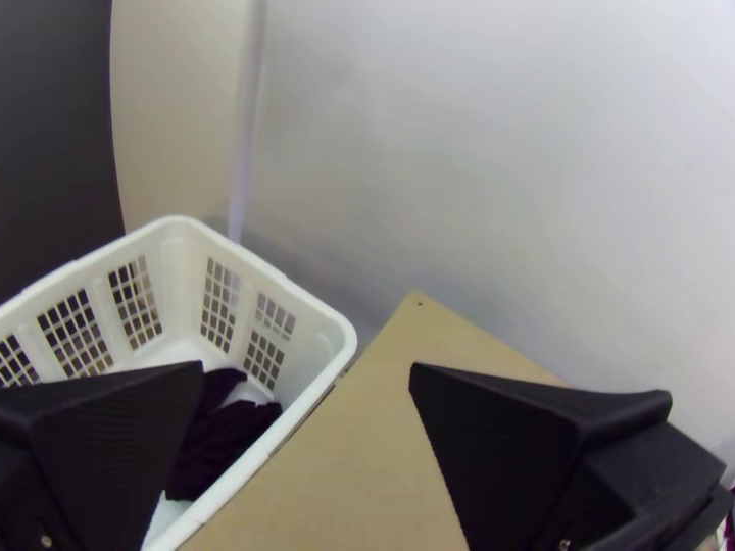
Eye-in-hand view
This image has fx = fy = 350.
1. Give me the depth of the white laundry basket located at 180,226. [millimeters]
565mm
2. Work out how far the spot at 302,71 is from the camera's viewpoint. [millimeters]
532mm
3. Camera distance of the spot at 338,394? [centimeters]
40.1cm
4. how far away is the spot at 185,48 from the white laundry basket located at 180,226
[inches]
16.0in
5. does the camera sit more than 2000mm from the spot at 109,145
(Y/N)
N
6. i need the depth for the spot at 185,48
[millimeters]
564mm
